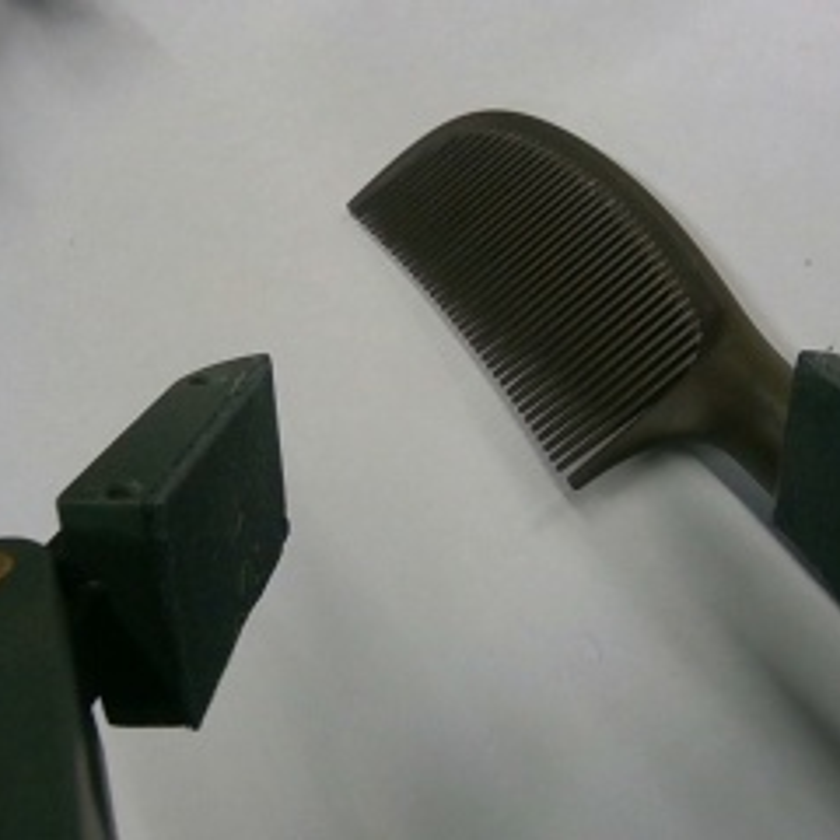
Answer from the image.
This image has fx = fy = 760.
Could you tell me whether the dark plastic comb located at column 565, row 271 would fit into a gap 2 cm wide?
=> no
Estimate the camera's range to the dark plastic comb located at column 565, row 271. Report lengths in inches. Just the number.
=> 6.5
